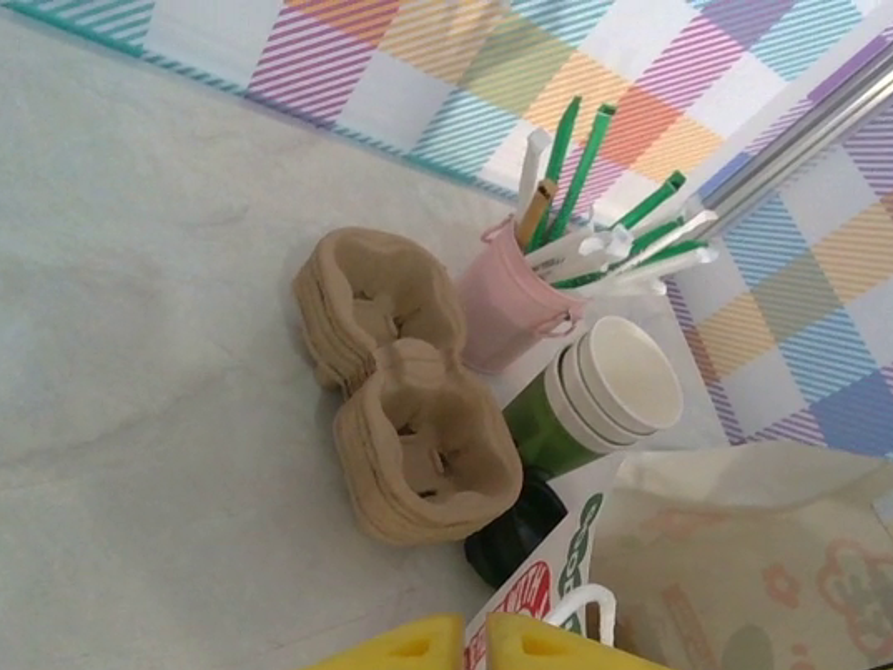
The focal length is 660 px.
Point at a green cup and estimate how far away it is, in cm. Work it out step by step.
Location: (554, 439)
Edge pixels: (530, 383), (581, 464)
Size in pixels = sqrt((581 - 530)^2 + (464 - 383)^2) = 96 px
True size ≈ 7.0 cm
Distance from the camera = focal length * true size / size in pixels = 660 * 7.0 / 96 = 48.1 cm
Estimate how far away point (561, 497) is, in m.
0.556
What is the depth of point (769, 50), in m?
0.688
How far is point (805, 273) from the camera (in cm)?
79.9
